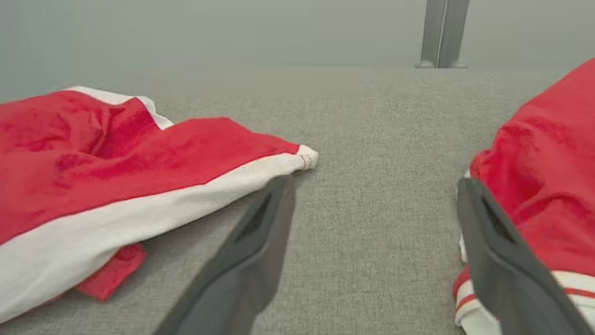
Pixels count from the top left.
The spot at 170,331 appears at a camera distance of sixty-eight millimetres.
The camera depth at the spot at 190,193 is two hundred forty-seven millimetres.
Checking the spot at 457,22 against the spot at 546,239, the one with less depth is the spot at 546,239.
The spot at 107,43 has a depth from the camera of seven hundred seventy-seven millimetres.
From the lens, the spot at 57,219 is about two hundred twenty-six millimetres away.
